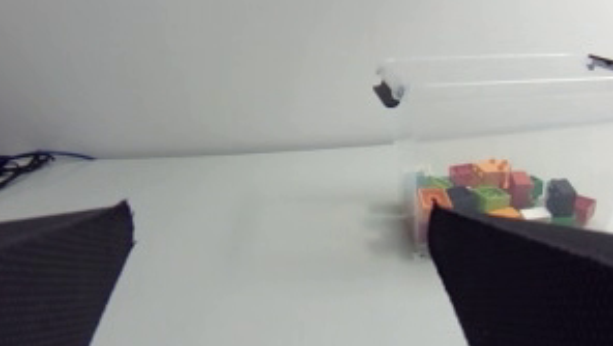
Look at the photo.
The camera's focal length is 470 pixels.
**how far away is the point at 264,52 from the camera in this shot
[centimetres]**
76.1

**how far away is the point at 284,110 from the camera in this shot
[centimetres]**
80.0

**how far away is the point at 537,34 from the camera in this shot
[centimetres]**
78.3

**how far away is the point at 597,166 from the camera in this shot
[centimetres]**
41.8

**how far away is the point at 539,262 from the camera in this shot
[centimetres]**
6.8

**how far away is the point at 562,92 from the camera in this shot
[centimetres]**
37.3

